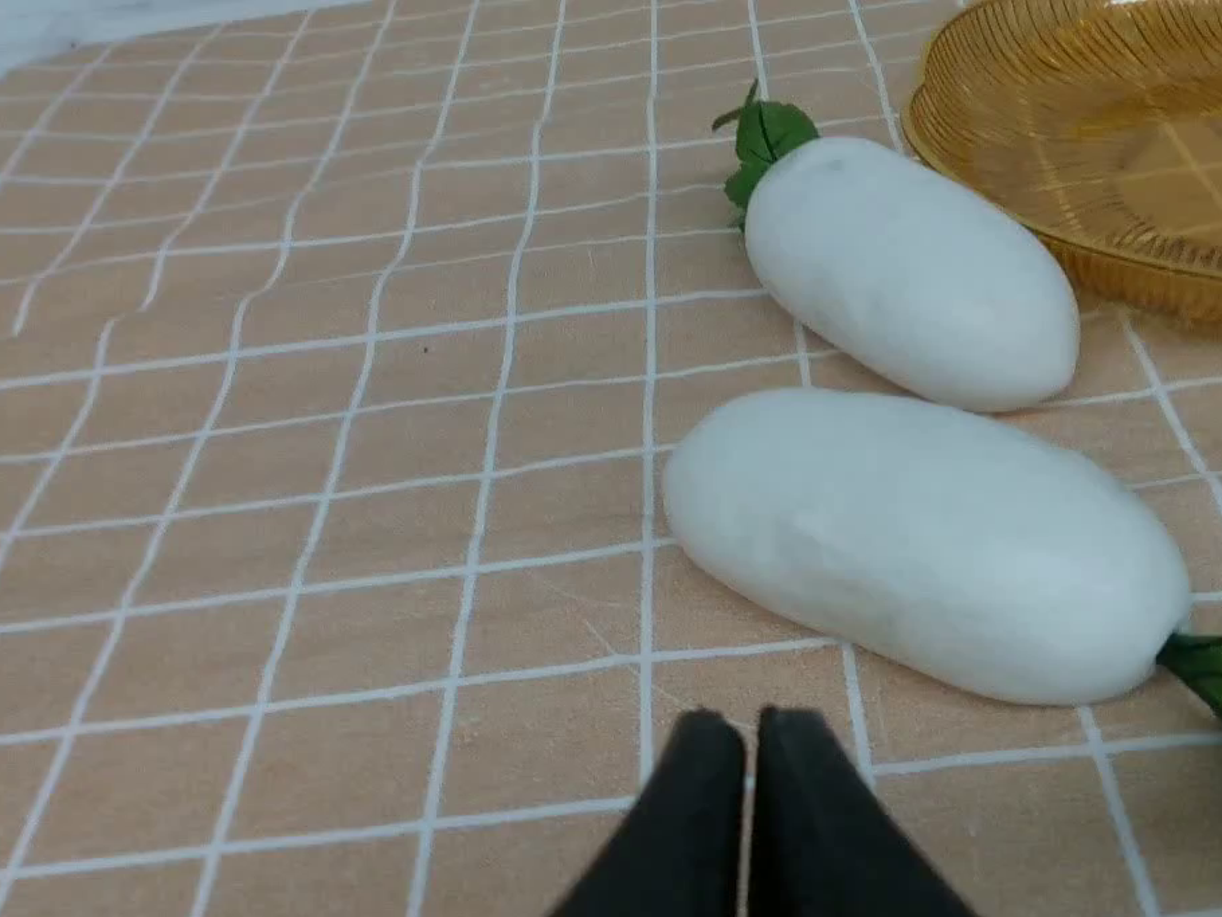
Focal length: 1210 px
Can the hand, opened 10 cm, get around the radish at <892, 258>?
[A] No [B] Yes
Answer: [B]
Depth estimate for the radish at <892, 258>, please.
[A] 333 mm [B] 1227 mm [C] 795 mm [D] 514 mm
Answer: [A]
